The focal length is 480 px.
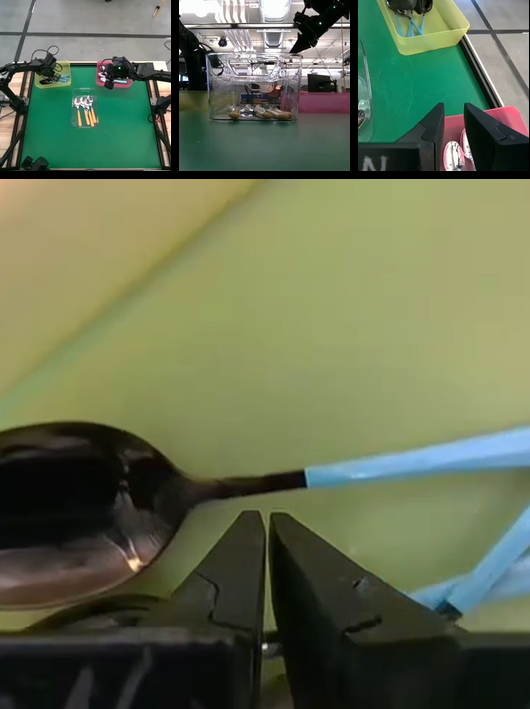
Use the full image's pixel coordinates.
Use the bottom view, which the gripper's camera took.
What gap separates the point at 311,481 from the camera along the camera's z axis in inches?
4.47

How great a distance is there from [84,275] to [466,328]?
0.091m

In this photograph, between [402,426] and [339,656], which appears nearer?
[339,656]

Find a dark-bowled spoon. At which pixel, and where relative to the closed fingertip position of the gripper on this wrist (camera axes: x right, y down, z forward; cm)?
(27, 517), offset (-5.2, -0.4, -0.9)

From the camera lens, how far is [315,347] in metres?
0.116

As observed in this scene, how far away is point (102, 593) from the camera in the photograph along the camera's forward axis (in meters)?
0.106

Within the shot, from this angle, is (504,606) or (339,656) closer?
(339,656)

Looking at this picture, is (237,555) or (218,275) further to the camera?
(218,275)

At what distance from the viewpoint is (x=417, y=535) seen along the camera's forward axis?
0.115 meters

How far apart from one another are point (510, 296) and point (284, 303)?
0.170 ft

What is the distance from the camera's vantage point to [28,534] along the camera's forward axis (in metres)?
0.101

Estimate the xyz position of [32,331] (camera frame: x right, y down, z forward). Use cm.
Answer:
(-5.8, -2.8, 11.4)

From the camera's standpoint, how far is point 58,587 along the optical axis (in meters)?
0.103

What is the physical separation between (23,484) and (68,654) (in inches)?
3.07

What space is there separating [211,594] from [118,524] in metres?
0.046

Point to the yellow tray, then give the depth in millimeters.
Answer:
[338,311], 116 millimeters

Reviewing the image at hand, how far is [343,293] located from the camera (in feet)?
0.380

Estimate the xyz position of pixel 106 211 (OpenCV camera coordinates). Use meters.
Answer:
(-0.038, -0.055, 0.110)

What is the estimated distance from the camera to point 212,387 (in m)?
0.116
